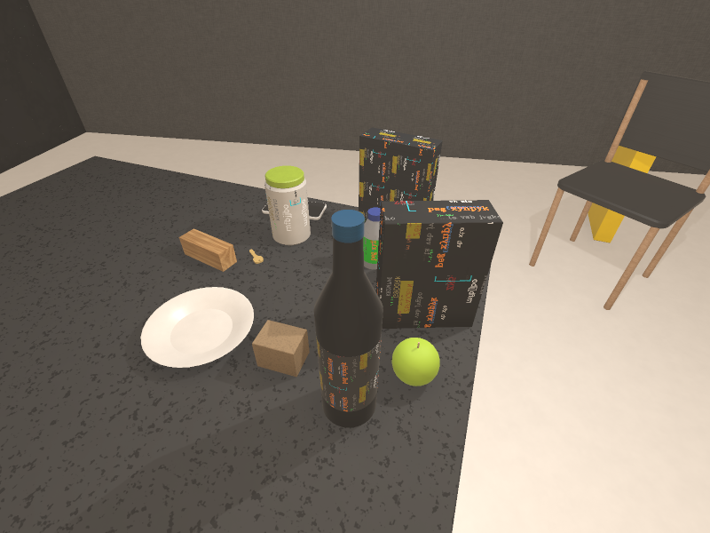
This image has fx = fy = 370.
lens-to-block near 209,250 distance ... 73.1 cm
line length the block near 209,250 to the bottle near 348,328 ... 45.9 cm
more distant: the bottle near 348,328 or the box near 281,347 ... the box
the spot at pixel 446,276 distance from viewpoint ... 56.3 cm
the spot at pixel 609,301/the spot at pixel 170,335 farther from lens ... the spot at pixel 609,301
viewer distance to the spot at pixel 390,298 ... 58.7 cm
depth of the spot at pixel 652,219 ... 139.1 cm
